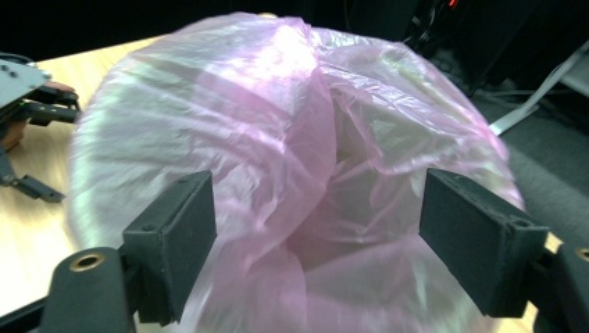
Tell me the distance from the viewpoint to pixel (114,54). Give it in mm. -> 484 millimeters.
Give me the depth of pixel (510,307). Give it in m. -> That's 0.069 meters.
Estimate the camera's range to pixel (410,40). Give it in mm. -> Approximately 1696 millimeters.
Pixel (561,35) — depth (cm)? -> Maybe 145.2 centimeters.
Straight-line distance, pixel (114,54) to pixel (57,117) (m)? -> Around 0.201 meters, point to point.
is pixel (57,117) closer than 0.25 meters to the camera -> no
